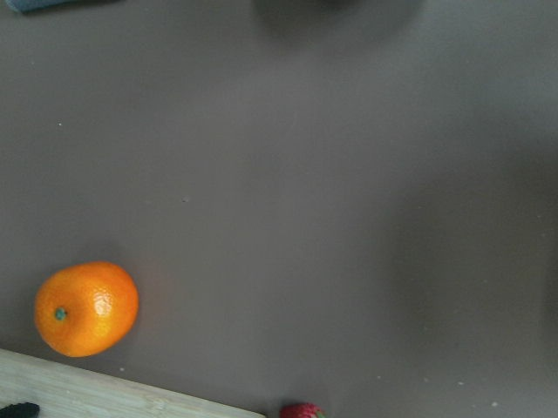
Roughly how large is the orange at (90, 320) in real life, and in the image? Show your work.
Actual size ≈ 6.9 cm
Edges: (72, 266), (101, 351)
Size in the image = sqrt((101 - 72)^2 + (351 - 266)^2) = 90 px
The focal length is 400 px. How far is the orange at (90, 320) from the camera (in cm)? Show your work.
Distance from the camera = focal length * actual size / size in the image = 400 * 6.9 / 90 = 30.7 cm
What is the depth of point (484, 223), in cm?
28.2
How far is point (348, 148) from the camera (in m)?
0.307
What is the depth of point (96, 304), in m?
0.295
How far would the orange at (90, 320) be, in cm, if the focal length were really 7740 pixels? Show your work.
Distance from the camera = focal length * actual size / size in the image = 7740 * 6.9 / 90 = 593.4 cm
